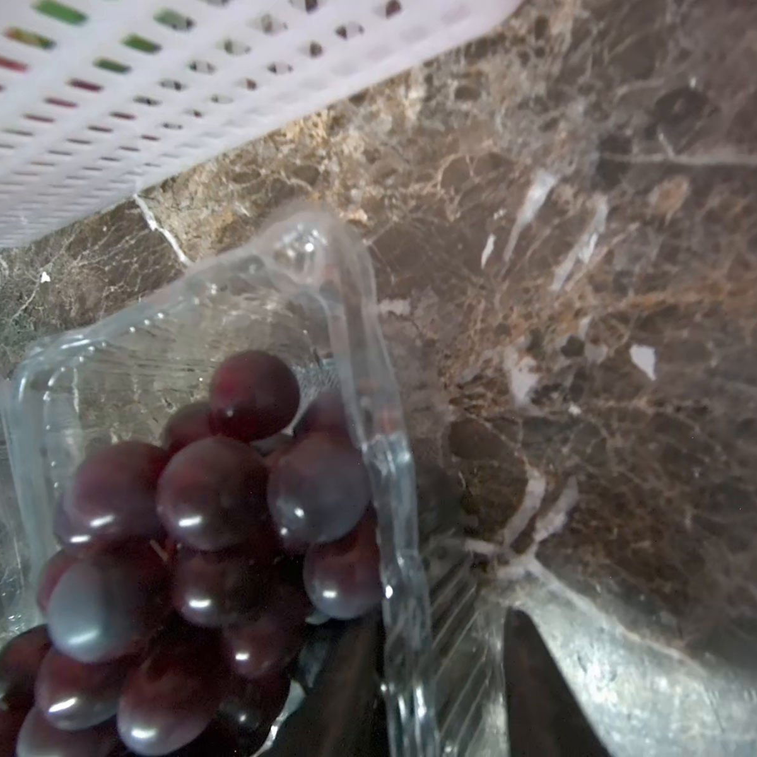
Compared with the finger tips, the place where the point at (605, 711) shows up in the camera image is lower.
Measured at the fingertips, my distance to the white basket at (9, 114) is 15.2cm.
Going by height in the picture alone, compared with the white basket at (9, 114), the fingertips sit lower.
